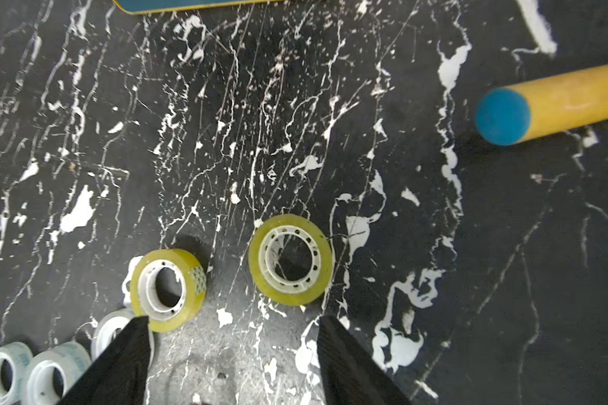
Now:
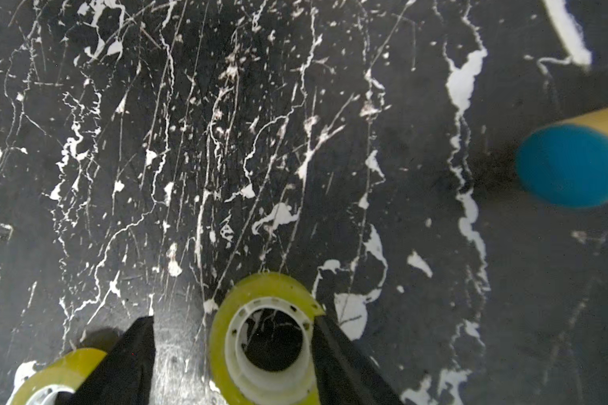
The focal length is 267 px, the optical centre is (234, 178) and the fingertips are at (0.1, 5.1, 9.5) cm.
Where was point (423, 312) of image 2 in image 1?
[411, 230]
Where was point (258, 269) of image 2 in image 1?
[292, 199]
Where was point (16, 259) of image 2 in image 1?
[130, 192]
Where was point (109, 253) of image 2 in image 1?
[191, 188]
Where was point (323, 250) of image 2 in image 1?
[339, 187]
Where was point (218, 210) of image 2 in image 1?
[266, 160]
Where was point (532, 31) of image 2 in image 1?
[509, 29]
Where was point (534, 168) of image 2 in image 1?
[483, 120]
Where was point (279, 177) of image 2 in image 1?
[310, 138]
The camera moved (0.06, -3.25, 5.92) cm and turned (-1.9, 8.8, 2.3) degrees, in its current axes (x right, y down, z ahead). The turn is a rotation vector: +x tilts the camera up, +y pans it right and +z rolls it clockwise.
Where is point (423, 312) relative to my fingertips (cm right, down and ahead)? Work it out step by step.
In image 1: (411, 230)
Lens distortion: small
With the camera's turn undone = (411, 230) rotated by (1.9, -8.8, -2.3) degrees = (358, 211)
Disparity in y = 211 − 312 = -101 px
Pixels from centre = 211 − 178 = 33 px
Depth = (focal length × move down − pixels from centre × move ahead) / disparity = (267 × (-3.25) − 33 × 5.92) / (-101) = (-867.75 − 195.36) / (-101) = -1063.11 / (-101) = 10.5 cm
Right of the camera ≈ 7.5 cm
Down from the camera ≈ 5.0 cm
From the fingertips = (right, down, depth) − fingertips = (7.5, 5.0, 10.5) − (0.1, 5.1, 9.5) = (7.4, -0.1, 1.0) cm
Between the fingers? no
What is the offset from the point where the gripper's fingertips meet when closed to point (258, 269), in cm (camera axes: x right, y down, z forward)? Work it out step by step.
In image 1: (292, 199)
Lens distortion: small
With the camera's turn undone = (292, 199) rotated by (1.9, -8.8, -2.3) degrees = (251, 188)
Disparity in y = 188 − 269 = -81 px
Pixels from centre = 188 − 178 = 10 px
Depth = (focal length × move down − pixels from centre × move ahead) / disparity = (267 × (-3.25) − 10 × 5.92) / (-81) = (-867.75 − 59.2) / (-81) = -926.95 / (-81) = 11.4 cm
Right of the camera ≈ 1.0 cm
Down from the camera ≈ 3.7 cm
From the fingertips = (right, down, depth) − fingertips = (1.0, 3.7, 11.4) − (0.1, 5.1, 9.5) = (0.9, -1.4, 1.9) cm
Between the fingers? no
